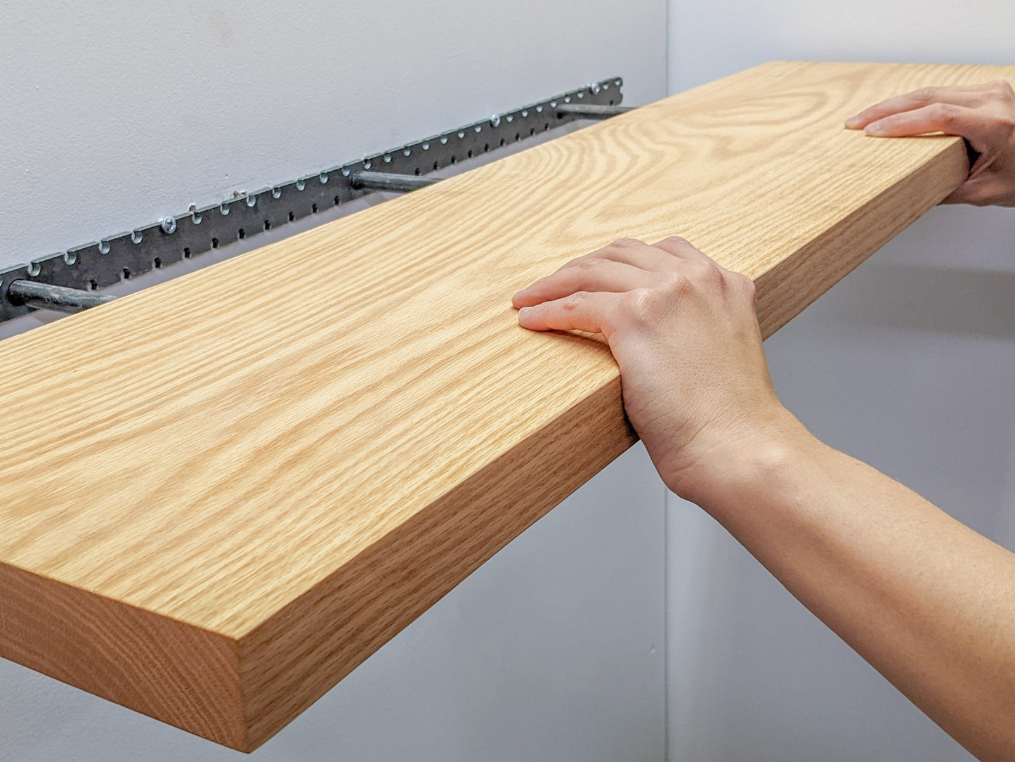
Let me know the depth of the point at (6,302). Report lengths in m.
0.859m or so.

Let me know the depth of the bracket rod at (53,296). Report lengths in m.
0.824m or so.

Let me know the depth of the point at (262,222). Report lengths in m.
1.006m or so.

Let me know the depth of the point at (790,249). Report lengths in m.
0.789m or so.

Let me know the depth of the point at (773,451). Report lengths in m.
0.706m or so.

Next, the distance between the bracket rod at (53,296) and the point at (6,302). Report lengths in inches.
~2.0in

